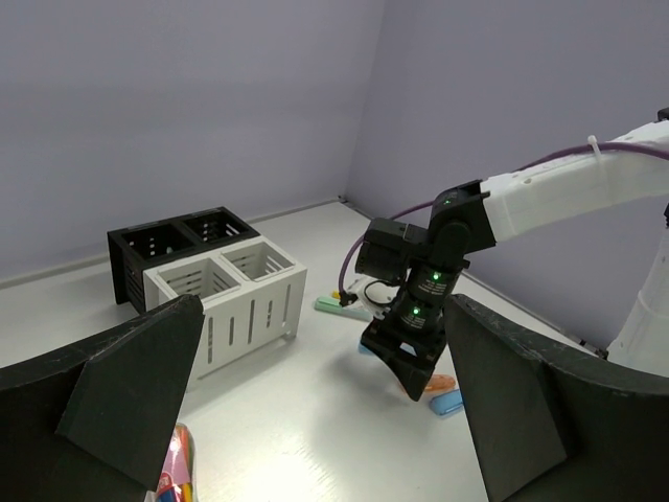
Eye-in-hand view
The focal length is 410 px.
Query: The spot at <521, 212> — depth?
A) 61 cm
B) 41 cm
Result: B) 41 cm
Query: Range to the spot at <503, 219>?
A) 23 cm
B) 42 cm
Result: B) 42 cm
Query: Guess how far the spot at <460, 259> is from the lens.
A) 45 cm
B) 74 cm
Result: A) 45 cm
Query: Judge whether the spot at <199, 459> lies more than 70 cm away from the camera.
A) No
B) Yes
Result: A) No
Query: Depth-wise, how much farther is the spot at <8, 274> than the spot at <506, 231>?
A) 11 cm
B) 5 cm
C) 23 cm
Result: C) 23 cm
